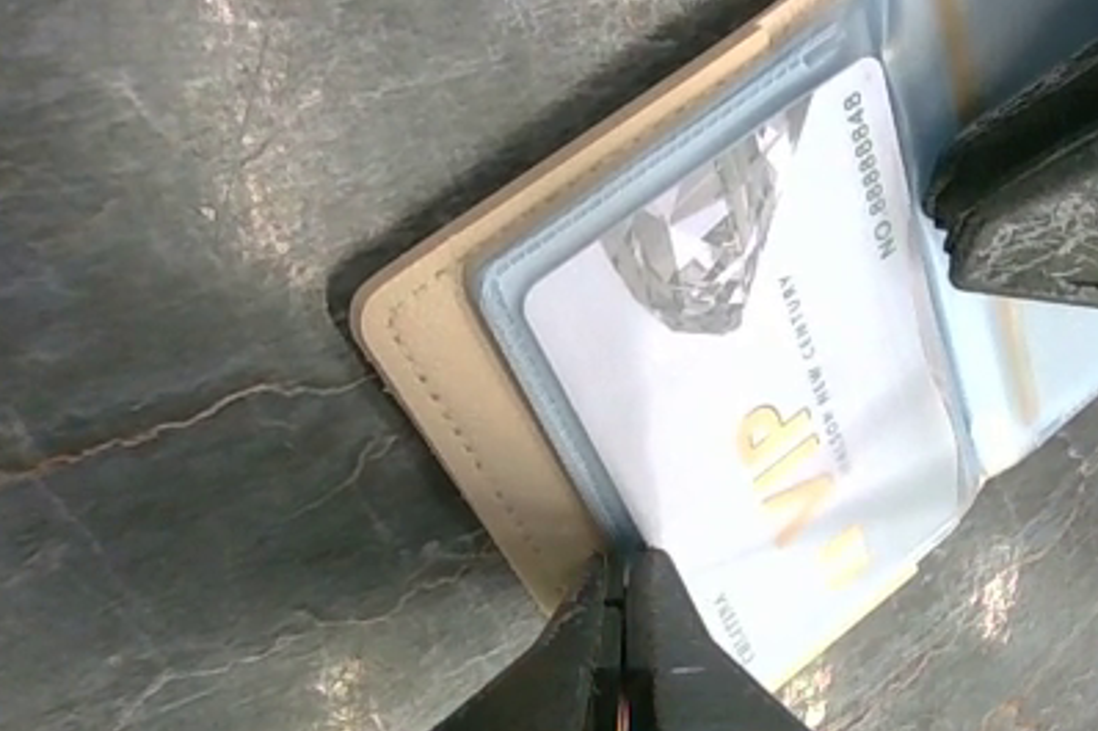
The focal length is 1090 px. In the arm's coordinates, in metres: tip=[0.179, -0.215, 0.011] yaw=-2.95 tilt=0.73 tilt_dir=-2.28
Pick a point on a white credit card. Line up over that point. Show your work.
White credit card: pixel (746, 354)
Going straight down, the gripper lands at: (598, 563)
Gap right in the picture ≈ 0.020 m
Gap up in the picture ≈ 0.030 m
Picture right, in the arm's axes = (cos(yaw), sin(yaw)) = (cos(-2.95), sin(-2.95)) = (-0.982, -0.190)
Picture up, in the arm's axes = (-sin(yaw), cos(yaw)) = (0.190, -0.982)
Move = gap right × picture right + gap up × picture up = 0.020 × (-0.982, -0.190) + 0.030 × (0.190, -0.982) = (-0.014, -0.033) m
Goal = tip + move = (0.179, -0.215) + (-0.014, -0.033) = (0.165, -0.248) m
Length of the move = √((-0.014)² + (-0.033)²) = 0.036 m
Lined up already (within 0.02 m)? 0.036 ≥ 0.02, so no
